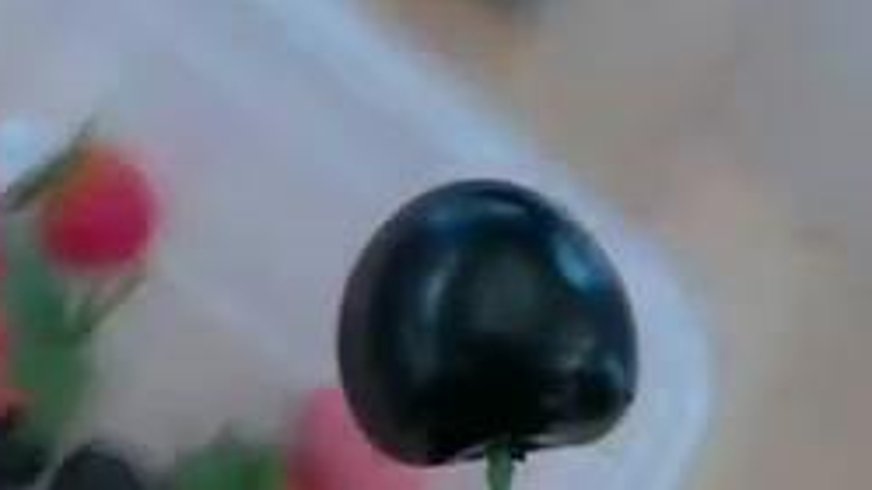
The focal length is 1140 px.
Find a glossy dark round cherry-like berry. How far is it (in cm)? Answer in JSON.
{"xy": [488, 320], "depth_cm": 9.2}
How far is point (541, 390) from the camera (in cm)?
9.3
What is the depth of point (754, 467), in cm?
27.6
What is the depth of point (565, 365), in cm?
9.3
